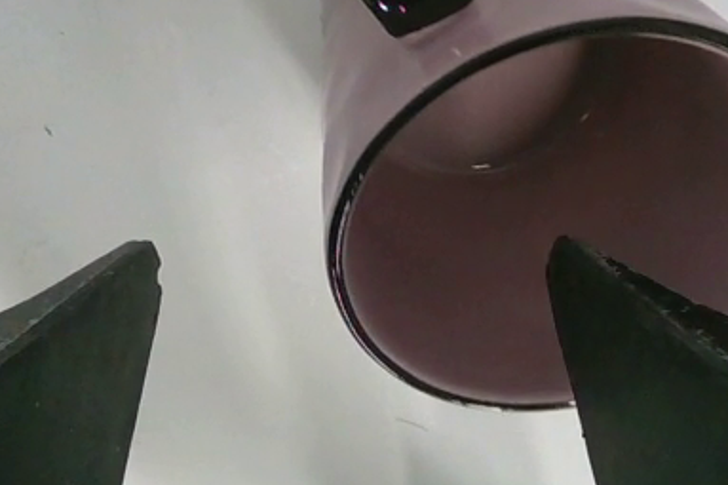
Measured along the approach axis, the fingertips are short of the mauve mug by 6.5 centimetres.
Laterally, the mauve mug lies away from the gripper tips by 4.8 centimetres right.
